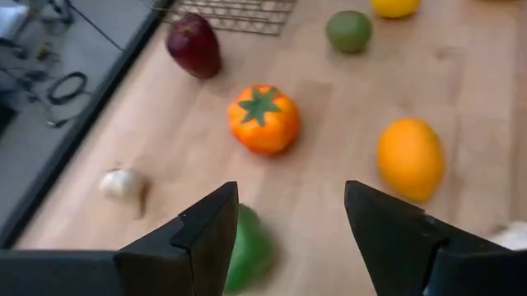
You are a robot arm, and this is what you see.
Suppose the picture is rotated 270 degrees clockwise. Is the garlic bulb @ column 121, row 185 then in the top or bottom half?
bottom
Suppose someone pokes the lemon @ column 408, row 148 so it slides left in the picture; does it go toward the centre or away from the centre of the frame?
toward the centre
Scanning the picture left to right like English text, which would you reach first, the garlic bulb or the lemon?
the garlic bulb
